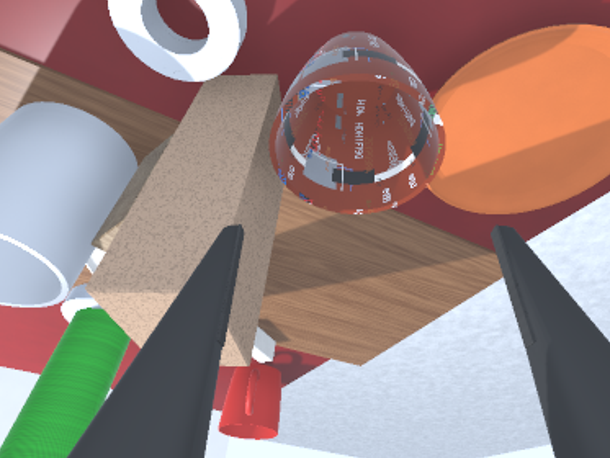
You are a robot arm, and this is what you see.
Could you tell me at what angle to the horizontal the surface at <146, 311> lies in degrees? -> 0 deg.
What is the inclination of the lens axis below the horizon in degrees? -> 40 deg.
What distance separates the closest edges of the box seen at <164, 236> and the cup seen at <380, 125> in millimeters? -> 6 mm.
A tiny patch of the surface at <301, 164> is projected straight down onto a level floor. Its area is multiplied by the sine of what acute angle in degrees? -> 7 deg.
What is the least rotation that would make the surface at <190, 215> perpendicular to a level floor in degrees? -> 0 deg.
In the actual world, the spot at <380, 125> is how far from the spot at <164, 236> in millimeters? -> 134 mm.
